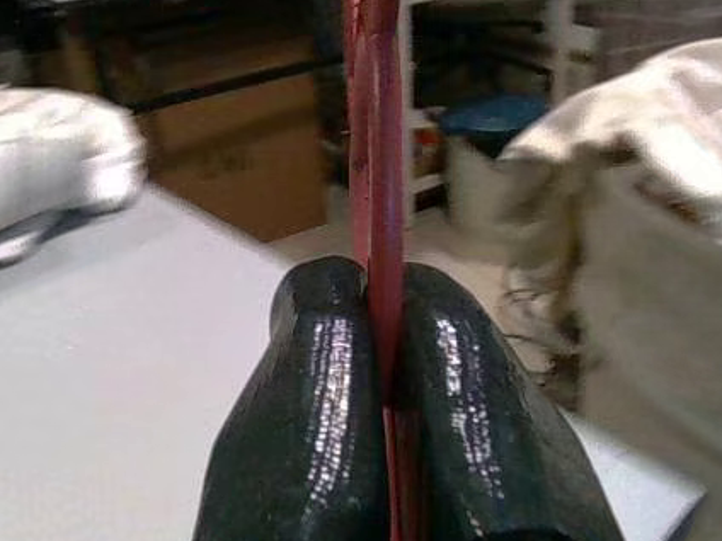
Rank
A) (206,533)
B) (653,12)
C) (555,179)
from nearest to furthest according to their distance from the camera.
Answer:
(206,533) → (555,179) → (653,12)

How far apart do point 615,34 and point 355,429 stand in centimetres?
61.7

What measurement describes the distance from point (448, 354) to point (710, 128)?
0.321 m

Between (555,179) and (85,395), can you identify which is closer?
(85,395)

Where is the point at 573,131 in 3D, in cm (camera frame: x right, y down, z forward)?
(12.7, -8.4, 41.8)

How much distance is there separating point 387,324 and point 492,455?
2.2cm

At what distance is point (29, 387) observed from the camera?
0.262 metres

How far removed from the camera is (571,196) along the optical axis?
1.532ft

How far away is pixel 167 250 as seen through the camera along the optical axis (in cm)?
34.6

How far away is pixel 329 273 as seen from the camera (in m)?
0.085

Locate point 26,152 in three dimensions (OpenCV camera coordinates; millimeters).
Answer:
(-171, -61, 342)

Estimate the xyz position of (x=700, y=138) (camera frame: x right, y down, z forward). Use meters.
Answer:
(0.161, -0.063, 0.333)

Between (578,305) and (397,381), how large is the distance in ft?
1.492

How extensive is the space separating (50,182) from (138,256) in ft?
0.212

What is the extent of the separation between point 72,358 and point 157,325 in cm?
3.6

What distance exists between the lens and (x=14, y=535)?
0.672ft

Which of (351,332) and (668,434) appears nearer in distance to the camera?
(351,332)

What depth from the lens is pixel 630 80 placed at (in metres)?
0.419

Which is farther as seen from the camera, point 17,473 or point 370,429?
point 17,473

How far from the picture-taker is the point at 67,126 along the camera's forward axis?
1.210 feet

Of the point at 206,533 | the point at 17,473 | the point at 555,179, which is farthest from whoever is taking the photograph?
the point at 555,179

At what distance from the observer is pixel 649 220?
1.174 ft

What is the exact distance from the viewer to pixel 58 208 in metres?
0.365
